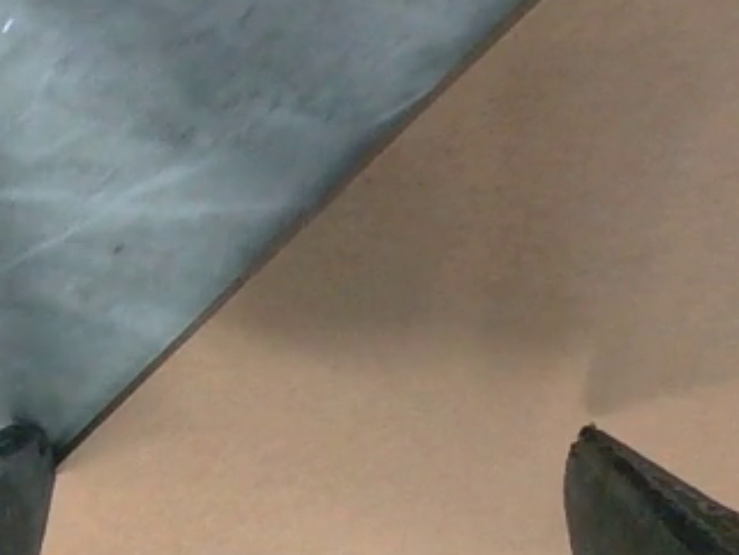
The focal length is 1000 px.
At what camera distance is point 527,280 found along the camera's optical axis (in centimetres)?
13.7

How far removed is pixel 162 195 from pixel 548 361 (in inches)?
2.54

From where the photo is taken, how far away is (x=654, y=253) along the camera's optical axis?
13.7 centimetres

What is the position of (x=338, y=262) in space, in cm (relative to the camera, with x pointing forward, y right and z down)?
(12.9, -0.4, -0.2)

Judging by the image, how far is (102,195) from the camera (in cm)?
11.7

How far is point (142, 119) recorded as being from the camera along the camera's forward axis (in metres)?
0.11

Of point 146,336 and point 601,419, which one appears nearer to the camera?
point 146,336

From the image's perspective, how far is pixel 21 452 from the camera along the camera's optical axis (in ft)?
0.44

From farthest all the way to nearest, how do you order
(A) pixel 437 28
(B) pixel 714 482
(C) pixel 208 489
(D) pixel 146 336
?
(B) pixel 714 482 > (C) pixel 208 489 > (D) pixel 146 336 > (A) pixel 437 28

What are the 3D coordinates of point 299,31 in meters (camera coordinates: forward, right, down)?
(0.105, -0.007, -0.026)

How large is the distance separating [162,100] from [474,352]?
0.06 metres

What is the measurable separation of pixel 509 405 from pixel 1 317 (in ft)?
0.25

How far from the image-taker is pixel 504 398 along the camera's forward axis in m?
0.15

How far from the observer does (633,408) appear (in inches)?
6.36

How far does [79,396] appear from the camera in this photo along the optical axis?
14.1cm

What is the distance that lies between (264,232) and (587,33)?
0.146 ft

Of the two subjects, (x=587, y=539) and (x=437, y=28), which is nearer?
(x=437, y=28)

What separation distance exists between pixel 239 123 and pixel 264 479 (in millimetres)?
70

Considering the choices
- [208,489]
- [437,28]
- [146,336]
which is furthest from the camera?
[208,489]

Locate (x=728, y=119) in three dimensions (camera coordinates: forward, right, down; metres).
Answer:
(0.122, 0.043, -0.019)

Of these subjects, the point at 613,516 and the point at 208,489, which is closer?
the point at 613,516

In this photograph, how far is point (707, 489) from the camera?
0.18m

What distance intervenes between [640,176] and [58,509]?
0.338ft
